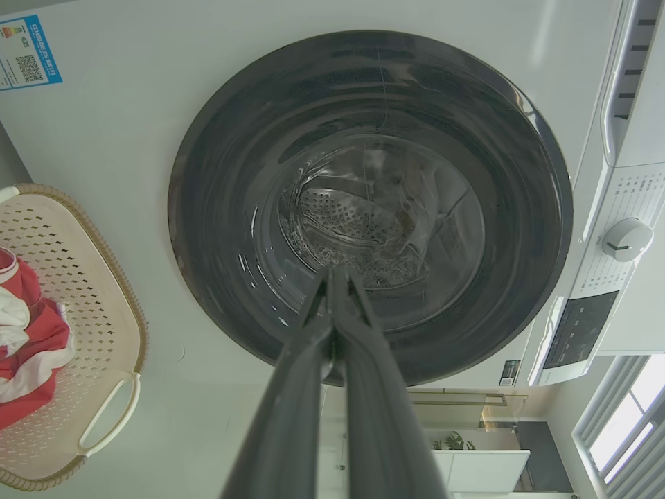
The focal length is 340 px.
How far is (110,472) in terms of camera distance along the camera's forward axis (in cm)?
58.9

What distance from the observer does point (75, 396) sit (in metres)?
0.438

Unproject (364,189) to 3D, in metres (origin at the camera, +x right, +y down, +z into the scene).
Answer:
(0.045, -0.081, 0.467)

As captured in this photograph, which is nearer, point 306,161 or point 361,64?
point 361,64

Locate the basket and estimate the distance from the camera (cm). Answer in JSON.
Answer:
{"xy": [95, 291], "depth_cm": 45.3}

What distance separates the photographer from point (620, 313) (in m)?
0.516

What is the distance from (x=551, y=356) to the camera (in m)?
0.551

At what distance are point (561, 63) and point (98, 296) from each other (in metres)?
0.617

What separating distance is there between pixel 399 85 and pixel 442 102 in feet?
0.155

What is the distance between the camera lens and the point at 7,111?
414 mm

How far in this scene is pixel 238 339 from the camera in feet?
1.679

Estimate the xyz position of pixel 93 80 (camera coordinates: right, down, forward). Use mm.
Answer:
(-276, -196, 387)

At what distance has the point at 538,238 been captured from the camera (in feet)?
1.269

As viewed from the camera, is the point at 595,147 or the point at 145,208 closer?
the point at 595,147

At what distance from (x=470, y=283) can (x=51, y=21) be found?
1.939 feet

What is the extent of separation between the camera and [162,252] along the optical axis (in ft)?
1.594

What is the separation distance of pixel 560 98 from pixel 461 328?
1.000 ft
